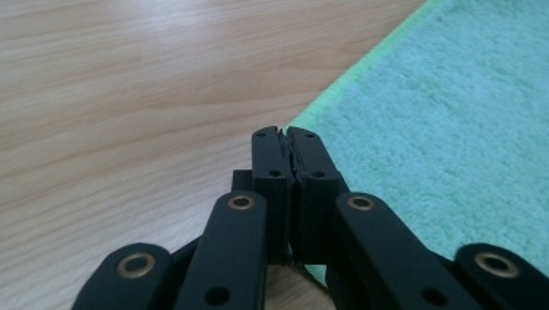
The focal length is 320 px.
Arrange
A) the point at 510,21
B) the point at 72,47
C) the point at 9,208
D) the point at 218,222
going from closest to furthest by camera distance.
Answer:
1. the point at 218,222
2. the point at 9,208
3. the point at 72,47
4. the point at 510,21

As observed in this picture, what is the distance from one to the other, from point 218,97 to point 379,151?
0.214ft

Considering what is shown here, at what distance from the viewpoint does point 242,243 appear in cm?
6.1

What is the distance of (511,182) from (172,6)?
16.0 cm

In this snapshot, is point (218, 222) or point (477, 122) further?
point (477, 122)

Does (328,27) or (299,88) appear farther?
(328,27)

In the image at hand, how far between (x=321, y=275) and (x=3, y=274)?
0.091m

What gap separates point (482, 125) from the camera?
137 millimetres

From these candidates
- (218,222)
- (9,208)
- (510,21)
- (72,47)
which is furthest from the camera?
(510,21)

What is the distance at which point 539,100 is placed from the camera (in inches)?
6.09

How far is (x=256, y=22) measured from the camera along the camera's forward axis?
153 millimetres

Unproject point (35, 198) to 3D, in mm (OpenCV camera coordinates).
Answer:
(-75, 14, 96)

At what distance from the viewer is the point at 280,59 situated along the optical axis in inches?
5.65

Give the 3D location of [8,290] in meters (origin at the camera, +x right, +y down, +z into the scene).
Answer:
(-0.073, 0.037, 0.083)

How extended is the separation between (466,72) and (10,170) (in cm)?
19.5

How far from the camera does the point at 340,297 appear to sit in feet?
0.248

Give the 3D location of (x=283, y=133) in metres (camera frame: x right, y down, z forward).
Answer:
(0.003, -0.007, 0.108)

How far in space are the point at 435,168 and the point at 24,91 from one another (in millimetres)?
153

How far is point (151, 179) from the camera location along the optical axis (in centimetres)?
10.6

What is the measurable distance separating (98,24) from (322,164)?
11.8 cm

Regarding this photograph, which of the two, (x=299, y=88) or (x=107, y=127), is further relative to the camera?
(x=299, y=88)

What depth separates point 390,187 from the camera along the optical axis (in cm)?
10.7

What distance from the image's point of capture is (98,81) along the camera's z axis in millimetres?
121
